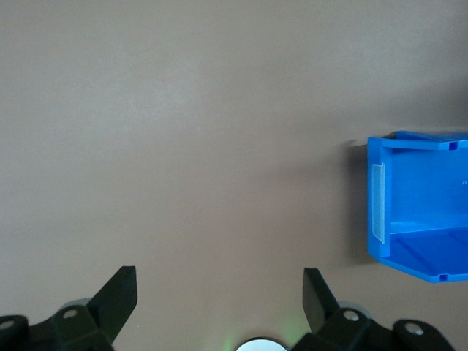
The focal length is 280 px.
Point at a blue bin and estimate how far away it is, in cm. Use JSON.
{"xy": [418, 170], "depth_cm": 57.7}
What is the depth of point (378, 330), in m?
0.104
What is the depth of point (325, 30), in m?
0.521
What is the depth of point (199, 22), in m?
0.524
